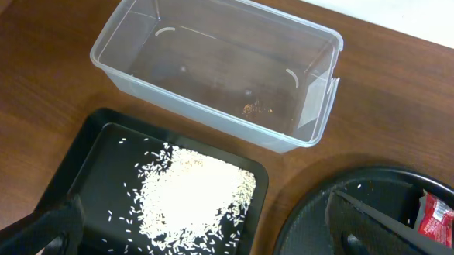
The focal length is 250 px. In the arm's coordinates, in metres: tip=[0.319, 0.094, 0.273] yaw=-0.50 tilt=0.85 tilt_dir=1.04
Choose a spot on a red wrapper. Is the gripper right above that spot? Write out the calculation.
Red wrapper: at (435, 214)
Where the gripper would land: (197, 215)
Gap right in the picture ≈ 0.334 m
Gap up in the picture ≈ 0.005 m
Picture right, in the arm's axes = (cos(yaw), sin(yaw)) = (cos(-0.50), sin(-0.50)) = (0.878, -0.479)
Picture up, in the arm's axes = (-sin(yaw), cos(yaw)) = (0.479, 0.878)
Move = gap right · picture right + gap up · picture up = 0.334 · (0.878, -0.479) + 0.005 · (0.479, 0.878) = (0.296, -0.156) m
New position = tip + move = (0.319, 0.094) + (0.296, -0.156) = (0.615, -0.062) m
Length of the move = √(0.296² + (-0.156)²) = 0.335 m
Lined up (within 0.02 m)? 0.335 ≥ 0.02, so no
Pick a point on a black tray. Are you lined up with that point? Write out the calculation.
Black tray: at (94, 170)
Where the gripper would land: (197, 215)
Gap right in the picture ≈ -0.153 m
Gap up in the picture ≈ 0.059 m
Picture right, in the arm's axes = (cos(yaw), sin(yaw)) = (cos(-0.50), sin(-0.50)) = (0.878, -0.479)
Picture up, in the arm's axes = (-sin(yaw), cos(yaw)) = (0.479, 0.878)
Move = gap right · picture right + gap up · picture up = -0.153 · (0.878, -0.479) + 0.059 · (0.479, 0.878) = (-0.106, 0.125) m
New position = tip + move = (0.319, 0.094) + (-0.106, 0.125) = (0.213, 0.219) m
Length of the move = √((-0.106)² + 0.125²) = 0.164 m
Lined up (within 0.02 m)? 0.164 ≥ 0.02, so no
